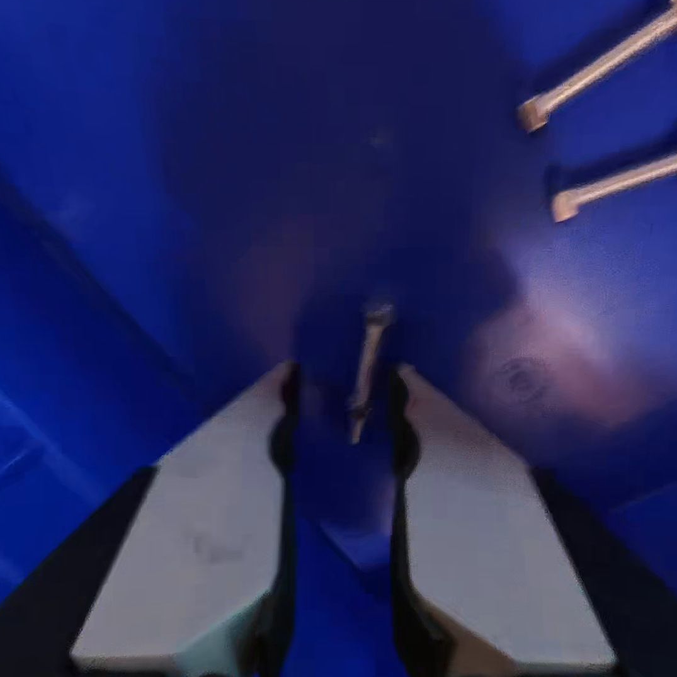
| greater camera distance (pixel <589, 274>, pixel <327, 432>) | Pixel <327, 432>. |
| pixel <446, 160> depth (from camera) | 13.3 centimeters. |
| pixel <594, 489> depth estimate | 15.5 centimeters. |
| pixel <589, 274> → pixel <103, 169> length | 13.4 centimeters. |
| pixel <402, 183> / pixel <327, 432> distance | 7.8 centimeters. |
| depth reading for pixel <103, 169> | 14.9 centimeters. |
